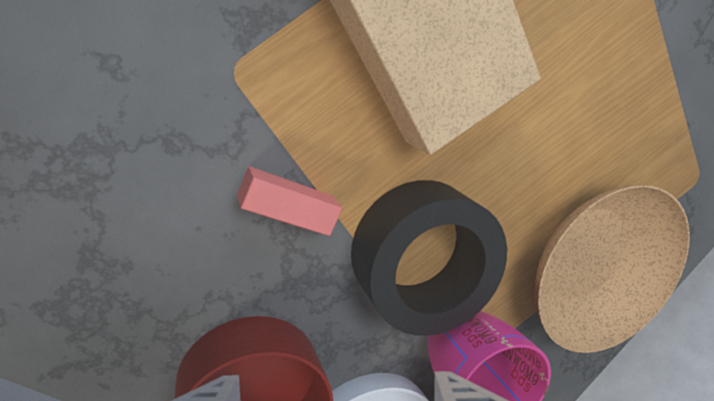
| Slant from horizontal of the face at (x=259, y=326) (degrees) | 88 |
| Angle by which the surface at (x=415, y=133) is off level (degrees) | 89 |
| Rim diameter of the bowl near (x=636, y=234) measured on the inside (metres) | 0.16 |
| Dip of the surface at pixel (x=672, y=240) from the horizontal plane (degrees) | 56 |
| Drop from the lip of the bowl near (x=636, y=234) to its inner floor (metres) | 0.04 |
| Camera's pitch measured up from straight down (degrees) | 27 |
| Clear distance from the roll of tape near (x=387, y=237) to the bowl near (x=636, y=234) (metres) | 0.04 |
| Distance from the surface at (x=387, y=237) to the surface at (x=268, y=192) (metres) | 0.09 |
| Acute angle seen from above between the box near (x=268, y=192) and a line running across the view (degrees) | 25 |
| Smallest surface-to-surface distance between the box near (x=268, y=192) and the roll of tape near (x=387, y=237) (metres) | 0.03 |
